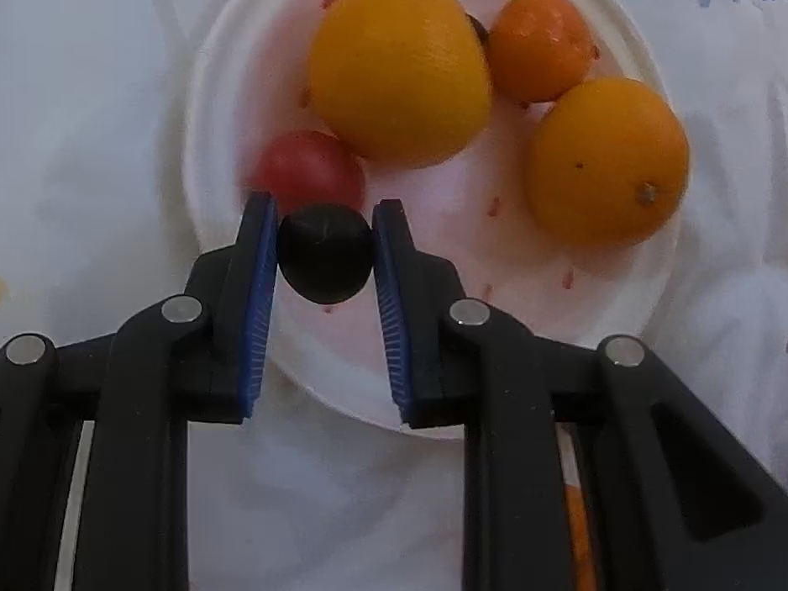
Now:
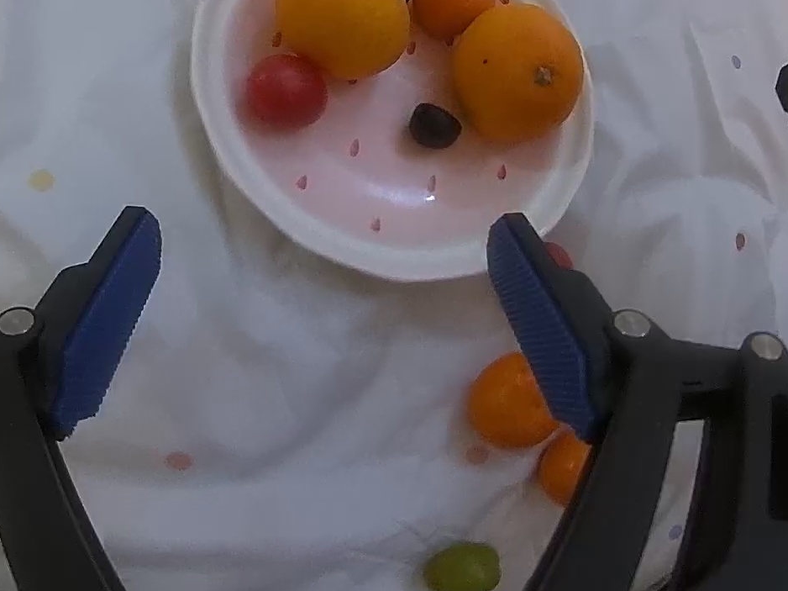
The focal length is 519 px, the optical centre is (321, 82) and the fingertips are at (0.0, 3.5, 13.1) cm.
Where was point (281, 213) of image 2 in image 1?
[294, 356]
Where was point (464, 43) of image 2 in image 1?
[552, 126]
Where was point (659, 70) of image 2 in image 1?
[746, 146]
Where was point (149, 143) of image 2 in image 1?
[127, 243]
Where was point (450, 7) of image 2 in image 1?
[538, 70]
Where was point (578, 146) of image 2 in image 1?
[661, 251]
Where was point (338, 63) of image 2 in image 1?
[387, 151]
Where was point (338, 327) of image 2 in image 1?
[354, 469]
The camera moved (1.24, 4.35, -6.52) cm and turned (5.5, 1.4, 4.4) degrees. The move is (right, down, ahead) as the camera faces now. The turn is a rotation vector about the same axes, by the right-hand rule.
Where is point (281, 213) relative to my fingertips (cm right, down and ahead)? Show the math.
In image 1: (294, 356)
Lens distortion: too large to triangulate
Estimated depth ≈ 19.4 cm
Right of the camera = (x - centre x) × depth / focal length = (281 - 321) × 19.4 / 519 = -1.5 cm
Down from the camera = (y - centre y) × depth / focal length = (213 - 82) × 19.4 / 519 = 4.9 cm
Offset = (right, down, depth) - fingertips = (-1.5, 4.9, 19.4) - (0.0, 3.5, 13.1) = (-1.5, 1.4, 6.3) cm
Would the fingertips close on that exact spot? no
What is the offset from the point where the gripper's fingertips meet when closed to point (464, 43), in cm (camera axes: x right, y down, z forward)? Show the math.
In image 1: (552, 126)
Lens distortion: significant, but it mostly cancels in the depth
Corrected for the turn = (552, 126) rotated by (-5.5, -1.4, -4.4) degrees = (544, 158)
Disparity in y = 158 - 43 = 115 px
Pixels from centre = 158 - 82 = 76 px
Depth = (focal length × move down - pixels from centre × move ahead) / disparity = (519 × 4.35 - 76 × (-6.52)) / 115 = (2257.65 - (-495.52)) / 115 = 2753.17 / 115 = 23.9 cm
Right of the camera ≈ 6.8 cm
Down from the camera ≈ -1.9 cm
Offset = (right, down, depth) - fingertips = (6.8, -1.9, 23.9) - (0.0, 3.5, 13.1) = (6.8, -5.4, 10.8) cm
Would the fingertips close on that exact spot? no
